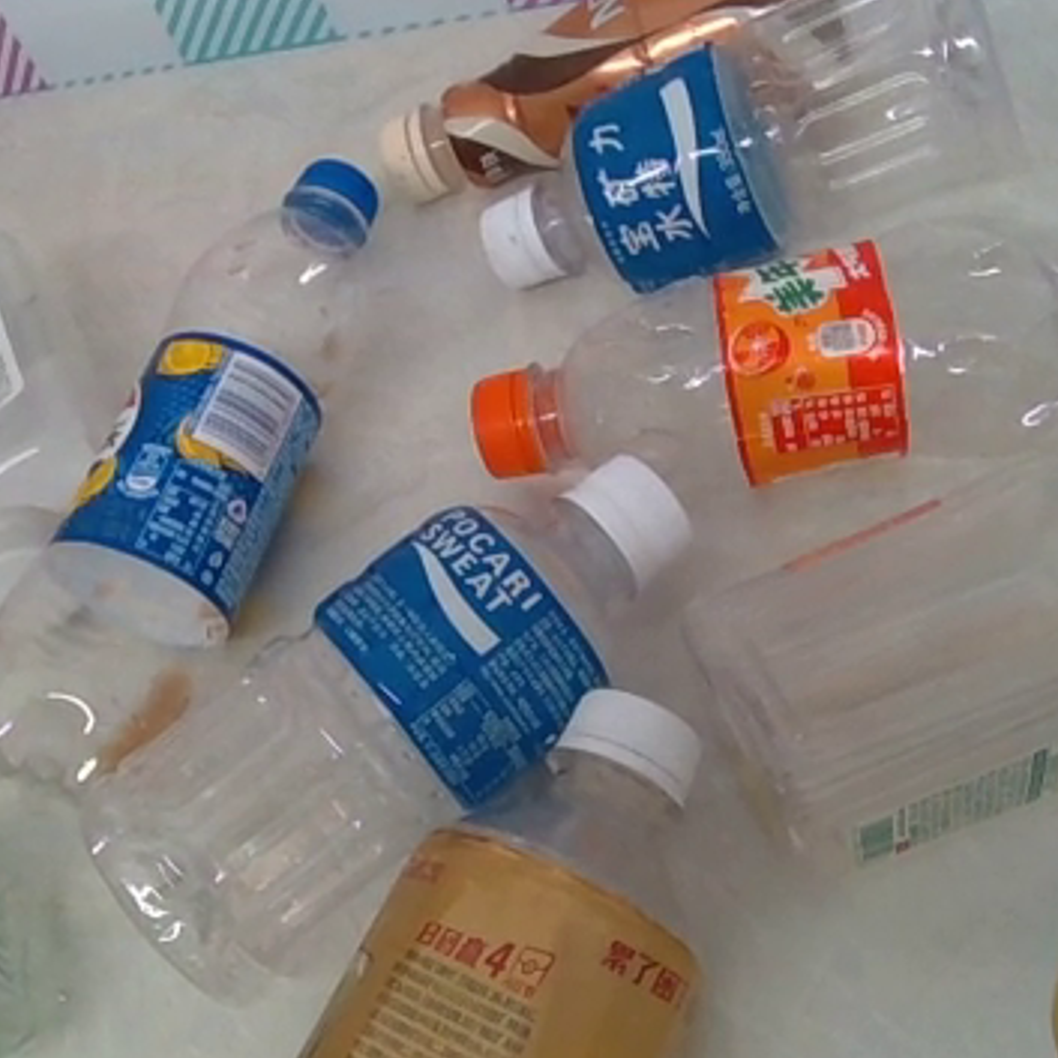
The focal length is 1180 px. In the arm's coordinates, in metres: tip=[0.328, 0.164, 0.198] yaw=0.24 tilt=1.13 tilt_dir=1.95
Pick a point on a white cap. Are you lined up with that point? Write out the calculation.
White cap: at (618, 726)
Going straight down, the gripper lands: below the image
Offset right in the image ~ -0.005 m
Offset up in the image ~ 0.094 m
Image right, in the arm's axes = (cos(yaw), sin(yaw)) = (cos(0.24), sin(0.24)) = (0.971, 0.238)
Image up, in the arm's axes = (-sin(yaw), cos(yaw)) = (-0.238, 0.971)
Move = offset right * image right + offset up * image up = -0.005 * (0.971, 0.238) + 0.094 * (-0.238, 0.971) = (-0.027, 0.090) m
New position = tip + move = (0.328, 0.164) + (-0.027, 0.090) = (0.301, 0.254) m
Length of the move = sqrt((-0.027)**2 + 0.090**2) = 0.094 m
Lined up (within 0.02 m)? 0.094 >= 0.02, so no
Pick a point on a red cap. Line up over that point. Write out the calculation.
Red cap: at (505, 418)
Going straight down, the gripper lands: below the image
Offset right in the image ~ -0.028 m
Offset up in the image ~ 0.195 m
Image right, in the arm's axes = (cos(yaw), sin(yaw)) = (cos(0.24), sin(0.24)) = (0.971, 0.238)
Image up, in the arm's axes = (-sin(yaw), cos(yaw)) = (-0.238, 0.971)
Move = offset right * image right + offset up * image up = -0.028 * (0.971, 0.238) + 0.195 * (-0.238, 0.971) = (-0.074, 0.183) m
New position = tip + move = (0.328, 0.164) + (-0.074, 0.183) = (0.254, 0.347) m
Length of the move = sqrt((-0.074)**2 + 0.183**2) = 0.197 m
Lined up before the move (within 0.02 m)? 0.197 >= 0.02, so no
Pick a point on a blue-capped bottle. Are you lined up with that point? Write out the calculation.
Blue-capped bottle: at (145, 573)
Going straight down, the gripper lands: below the image
Offset right in the image ~ -0.127 m
Offset up in the image ~ 0.158 m
Image right, in the arm's axes = (cos(yaw), sin(yaw)) = (cos(0.24), sin(0.24)) = (0.971, 0.238)
Image up, in the arm's axes = (-sin(yaw), cos(yaw)) = (-0.238, 0.971)
Move = offset right * image right + offset up * image up = -0.127 * (0.971, 0.238) + 0.158 * (-0.238, 0.971) = (-0.161, 0.123) m
New position = tip + move = (0.328, 0.164) + (-0.161, 0.123) = (0.167, 0.287) m
Length of the move = sqrt((-0.161)**2 + 0.123**2) = 0.203 m
Lined up (within 0.02 m)? 0.203 >= 0.02, so no
